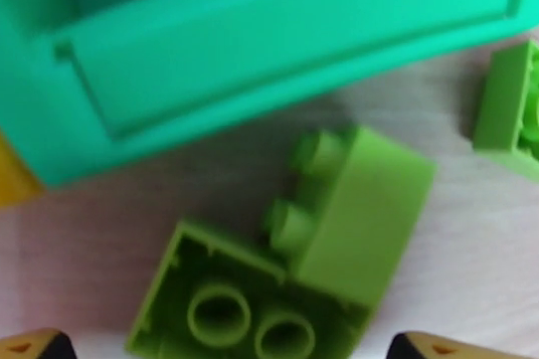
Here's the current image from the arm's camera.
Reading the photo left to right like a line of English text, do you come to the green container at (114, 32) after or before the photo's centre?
before
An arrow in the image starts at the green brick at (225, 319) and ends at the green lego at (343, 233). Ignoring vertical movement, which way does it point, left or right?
right
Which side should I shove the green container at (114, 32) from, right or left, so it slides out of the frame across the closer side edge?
right
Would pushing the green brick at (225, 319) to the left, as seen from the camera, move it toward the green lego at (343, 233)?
no
